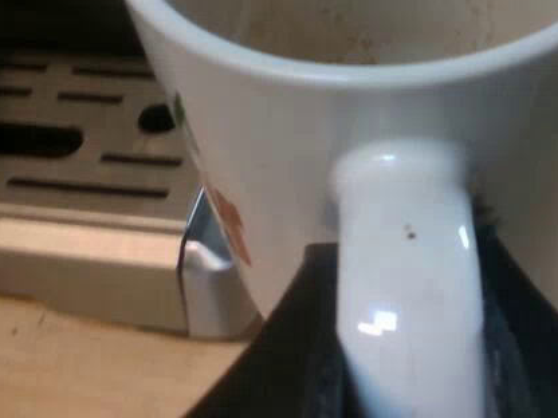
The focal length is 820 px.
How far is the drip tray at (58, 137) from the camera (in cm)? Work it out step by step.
Real size ≈ 11.6 cm
Edges: (103, 58), (103, 320)
Apparent size = 320 − 58 = 262 px
Depth = focal length × real size ÷ apparent size = 820 × 11.6 ÷ 262 = 36.3 cm
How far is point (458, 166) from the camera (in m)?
0.107
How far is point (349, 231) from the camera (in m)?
0.098
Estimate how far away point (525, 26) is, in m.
0.166
